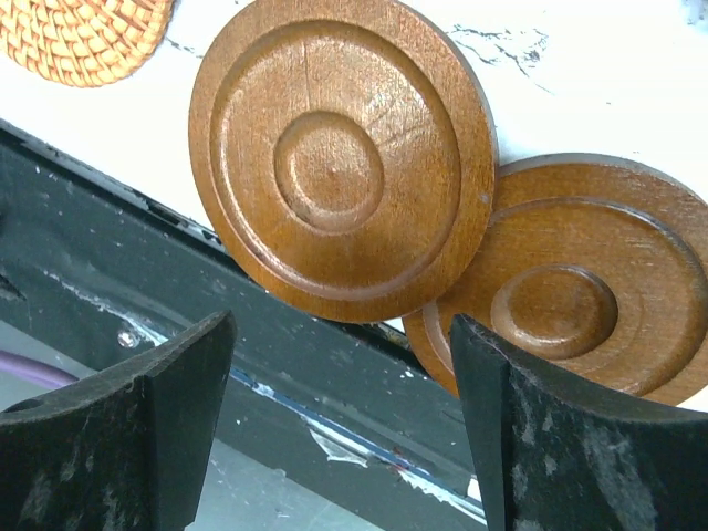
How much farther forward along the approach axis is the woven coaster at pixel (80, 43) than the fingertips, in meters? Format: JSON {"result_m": 0.082}
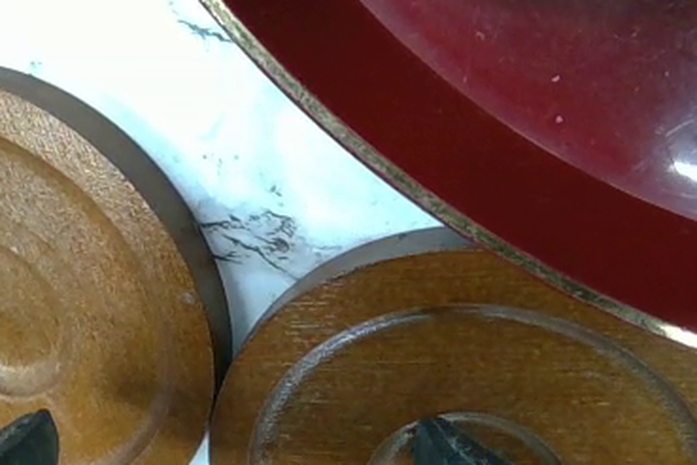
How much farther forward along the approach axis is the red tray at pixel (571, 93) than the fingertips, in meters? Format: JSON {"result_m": 0.020}
